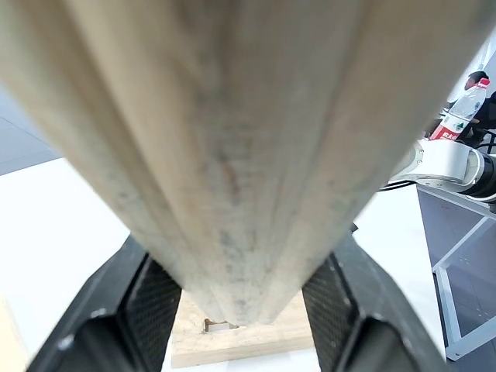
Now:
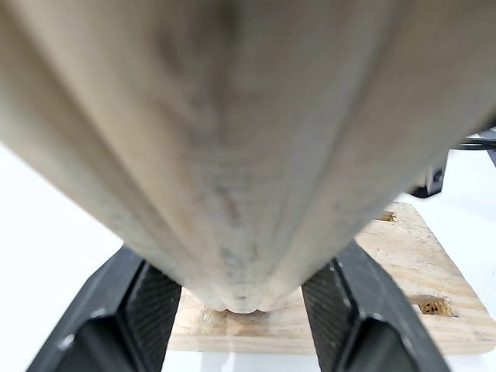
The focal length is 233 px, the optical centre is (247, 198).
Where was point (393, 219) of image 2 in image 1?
hidden
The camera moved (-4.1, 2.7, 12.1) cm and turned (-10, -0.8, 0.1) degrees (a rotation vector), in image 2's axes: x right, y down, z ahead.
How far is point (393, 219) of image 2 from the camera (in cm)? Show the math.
In image 1: hidden, so can't triangulate
Depth ≈ 17.8 cm
